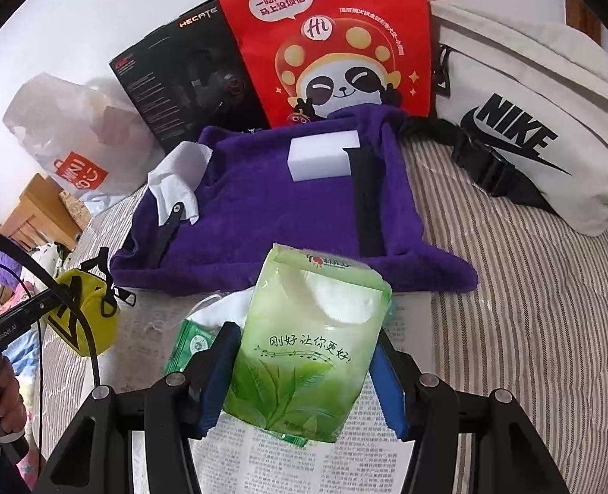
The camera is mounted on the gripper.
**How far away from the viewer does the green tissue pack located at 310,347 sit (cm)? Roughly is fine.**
Approx. 9 cm.

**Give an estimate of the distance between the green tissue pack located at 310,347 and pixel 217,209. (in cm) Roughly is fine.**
Approx. 25 cm.

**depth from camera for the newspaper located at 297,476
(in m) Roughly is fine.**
Approx. 0.14 m.

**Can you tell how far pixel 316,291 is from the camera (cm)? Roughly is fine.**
Approx. 10 cm.

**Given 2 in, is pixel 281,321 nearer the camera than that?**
No.

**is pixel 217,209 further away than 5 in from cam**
Yes.

